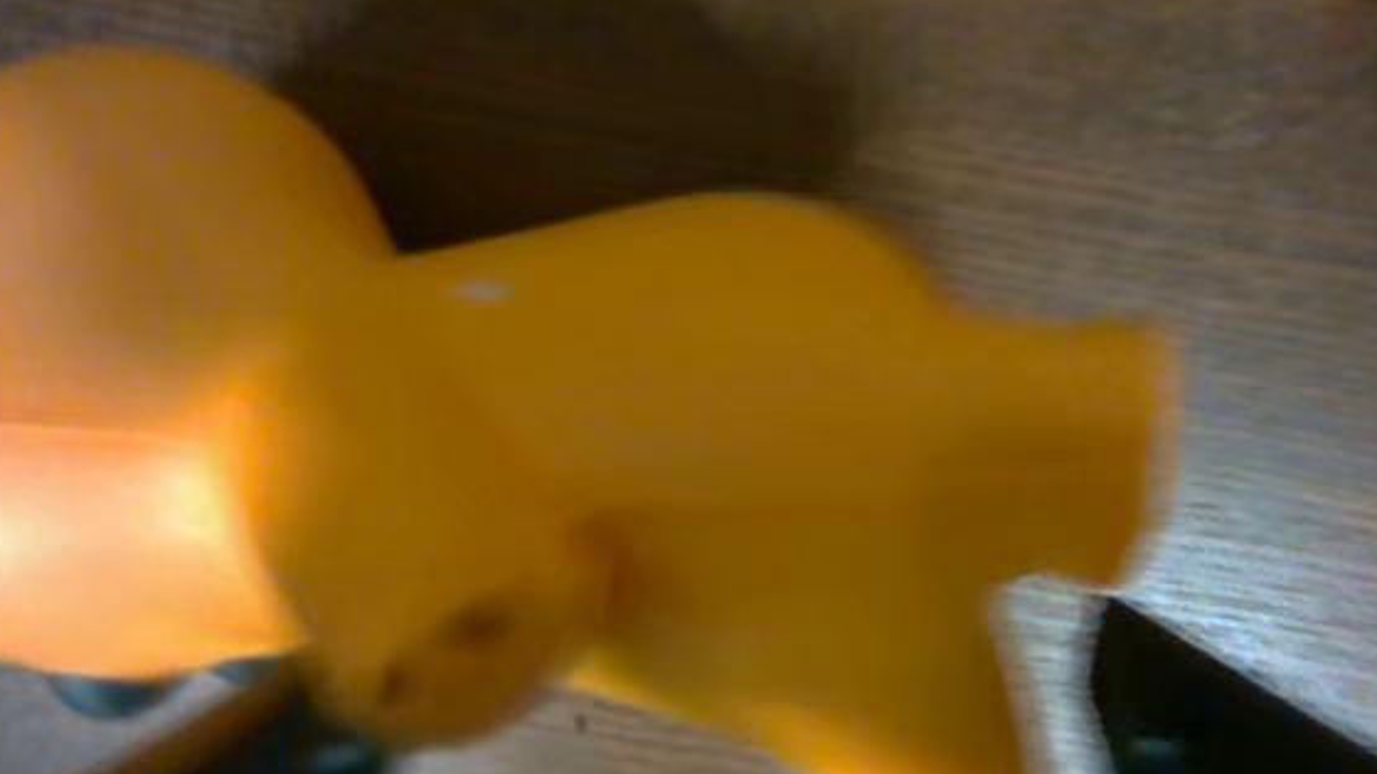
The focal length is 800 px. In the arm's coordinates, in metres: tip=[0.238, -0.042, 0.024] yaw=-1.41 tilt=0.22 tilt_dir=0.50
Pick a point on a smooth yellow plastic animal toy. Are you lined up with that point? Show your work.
Smooth yellow plastic animal toy: pixel (654, 481)
Going straight down, the gripper lands at: (745, 642)
Offset right in the image ≈ -0.008 m
Offset up in the image ≈ 0.027 m
Image right, in the arm's axes = (cos(yaw), sin(yaw)) = (cos(-1.41), sin(-1.41)) = (0.160, -0.987)
Image up, in the arm's axes = (-sin(yaw), cos(yaw)) = (0.987, 0.160)
Move = offset right × image right + offset up × image up = -0.008 × (0.160, -0.987) + 0.027 × (0.987, 0.160) = (0.025, 0.012) m
New position = tip + move = (0.238, -0.042) + (0.025, 0.012) = (0.263, -0.030) m
Length of the move = √(0.025² + 0.012²) = 0.028 m
Lined up (within 0.02 m)? 0.028 ≥ 0.02, so no
